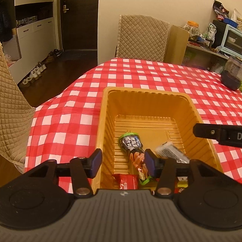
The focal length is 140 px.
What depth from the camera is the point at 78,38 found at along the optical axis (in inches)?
100.68

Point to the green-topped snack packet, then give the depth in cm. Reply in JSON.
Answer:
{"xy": [132, 147], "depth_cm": 25.8}

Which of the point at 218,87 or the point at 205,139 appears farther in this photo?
the point at 218,87

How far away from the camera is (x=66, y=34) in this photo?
97.55 inches

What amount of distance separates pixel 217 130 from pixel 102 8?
1417mm

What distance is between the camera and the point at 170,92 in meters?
0.324

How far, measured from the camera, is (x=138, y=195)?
0.058 m

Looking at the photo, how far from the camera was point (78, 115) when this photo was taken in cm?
33.1

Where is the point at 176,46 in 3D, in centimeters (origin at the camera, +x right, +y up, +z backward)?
(49.8, 66.8, -105.7)

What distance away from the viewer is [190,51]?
1.231m

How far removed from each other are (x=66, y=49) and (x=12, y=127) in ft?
9.172

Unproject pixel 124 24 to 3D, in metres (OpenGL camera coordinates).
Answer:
(0.023, 0.779, -0.935)

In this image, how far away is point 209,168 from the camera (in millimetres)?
75

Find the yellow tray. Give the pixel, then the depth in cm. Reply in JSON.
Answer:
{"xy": [101, 119], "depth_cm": 24.7}

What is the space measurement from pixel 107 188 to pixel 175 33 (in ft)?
4.359

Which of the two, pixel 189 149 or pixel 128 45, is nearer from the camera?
pixel 189 149

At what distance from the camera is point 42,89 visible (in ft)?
5.513

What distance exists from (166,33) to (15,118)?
1309 millimetres

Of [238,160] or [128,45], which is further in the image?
[128,45]
